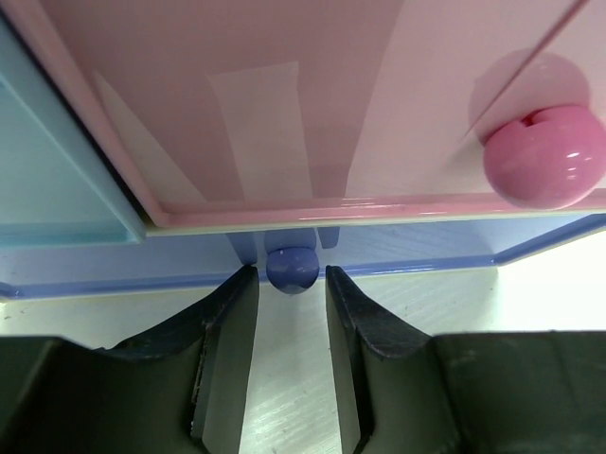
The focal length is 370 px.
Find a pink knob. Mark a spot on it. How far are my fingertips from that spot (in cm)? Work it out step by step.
Where the fingertips would meet: pixel (290, 272), depth ≈ 14.9 cm
Pink knob: pixel (545, 158), depth ≈ 7.1 cm
Forward = object depth - fingertip depth = 7.1 - 14.9 = -7.8 cm
Right of the fingertips ≈ 5.2 cm
Down from the fingertips ≈ -3.1 cm
Distance = sqrt(forward^2 + right^2 + down^2) = sqrt((-7.8)^2 + 5.2^2 + (-3.1)^2) = 9.9 cm
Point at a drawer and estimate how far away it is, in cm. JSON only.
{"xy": [62, 198], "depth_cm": 8.1}
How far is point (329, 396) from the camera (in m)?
0.148
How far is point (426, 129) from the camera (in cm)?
7.9
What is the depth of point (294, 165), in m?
0.087
